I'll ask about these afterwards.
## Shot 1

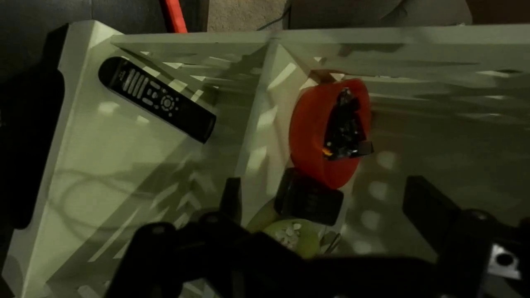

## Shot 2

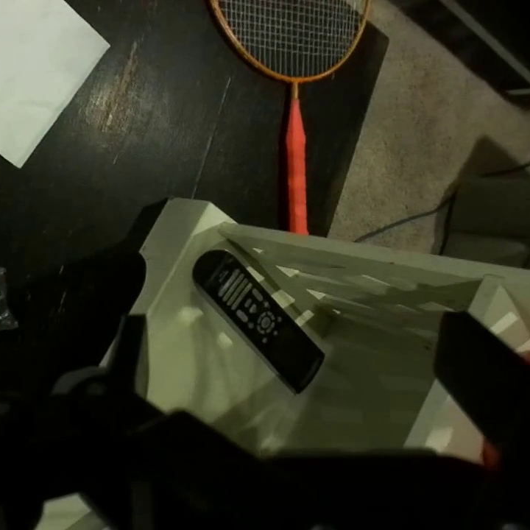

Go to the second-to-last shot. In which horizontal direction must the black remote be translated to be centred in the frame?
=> Right
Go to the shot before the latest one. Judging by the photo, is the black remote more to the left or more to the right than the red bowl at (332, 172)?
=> Left
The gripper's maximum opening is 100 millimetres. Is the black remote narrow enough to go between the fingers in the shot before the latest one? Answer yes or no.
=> Yes
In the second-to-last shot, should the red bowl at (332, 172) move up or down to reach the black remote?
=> Up
